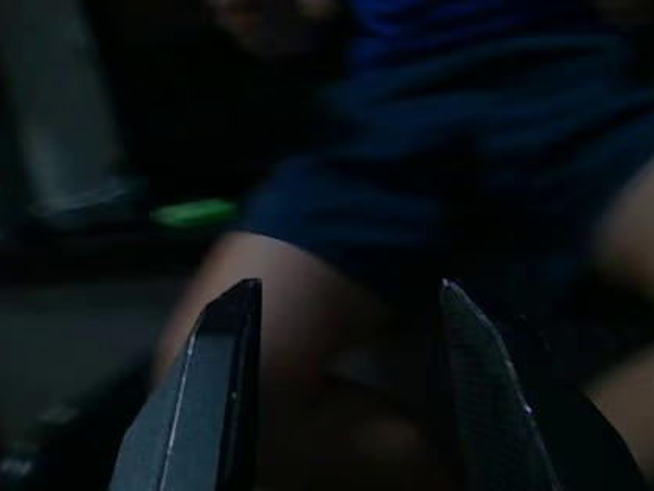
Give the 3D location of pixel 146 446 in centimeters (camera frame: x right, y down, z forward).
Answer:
(-2.1, 2.3, 7.3)

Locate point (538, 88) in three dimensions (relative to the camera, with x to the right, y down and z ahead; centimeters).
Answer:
(17.8, -13.3, 54.1)

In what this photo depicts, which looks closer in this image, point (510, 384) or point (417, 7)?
point (510, 384)

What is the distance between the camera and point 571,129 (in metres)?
0.49

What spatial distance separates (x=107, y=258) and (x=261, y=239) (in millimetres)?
424

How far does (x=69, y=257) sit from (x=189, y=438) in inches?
34.49

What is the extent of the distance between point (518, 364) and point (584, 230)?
1.396 ft

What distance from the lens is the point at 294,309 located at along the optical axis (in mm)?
517

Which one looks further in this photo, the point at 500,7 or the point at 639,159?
the point at 500,7

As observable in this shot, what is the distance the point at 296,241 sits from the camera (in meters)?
0.53

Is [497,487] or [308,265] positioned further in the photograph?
[308,265]

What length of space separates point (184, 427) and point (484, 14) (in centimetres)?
58.5

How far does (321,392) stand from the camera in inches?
21.19

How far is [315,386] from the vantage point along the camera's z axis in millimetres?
528

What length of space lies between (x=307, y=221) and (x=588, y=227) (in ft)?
0.71

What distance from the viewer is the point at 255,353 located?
0.11 m

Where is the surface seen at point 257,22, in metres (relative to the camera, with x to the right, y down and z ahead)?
(-0.068, -0.213, 0.596)

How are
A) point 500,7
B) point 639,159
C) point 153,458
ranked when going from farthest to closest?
point 500,7, point 639,159, point 153,458

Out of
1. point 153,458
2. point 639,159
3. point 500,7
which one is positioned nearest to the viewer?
point 153,458

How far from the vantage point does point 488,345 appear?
95mm

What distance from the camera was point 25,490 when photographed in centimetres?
53.2

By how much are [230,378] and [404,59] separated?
0.60m

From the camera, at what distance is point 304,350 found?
1.698 ft
